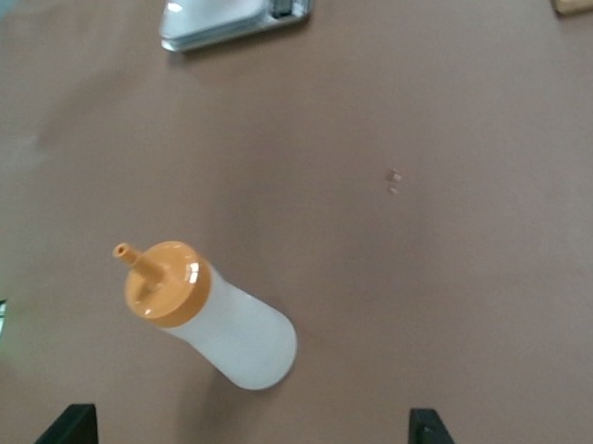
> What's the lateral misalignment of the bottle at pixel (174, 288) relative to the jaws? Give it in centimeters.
left 5.9 cm
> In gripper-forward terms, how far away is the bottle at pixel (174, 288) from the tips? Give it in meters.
~0.158 m
